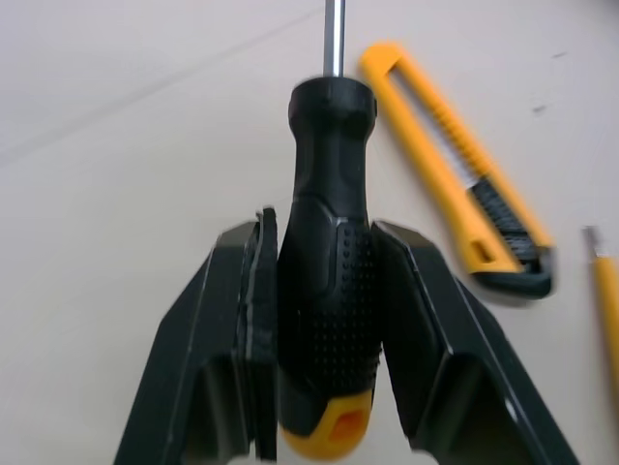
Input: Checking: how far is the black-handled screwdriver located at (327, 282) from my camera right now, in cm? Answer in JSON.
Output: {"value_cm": 8.0}
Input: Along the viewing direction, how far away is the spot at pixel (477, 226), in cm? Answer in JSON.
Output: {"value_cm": 16.0}
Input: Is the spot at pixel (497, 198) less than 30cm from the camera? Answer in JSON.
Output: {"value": true}
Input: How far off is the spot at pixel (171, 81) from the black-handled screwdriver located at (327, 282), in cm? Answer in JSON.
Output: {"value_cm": 19.1}
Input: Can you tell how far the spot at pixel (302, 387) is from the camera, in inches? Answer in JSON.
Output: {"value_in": 3.1}
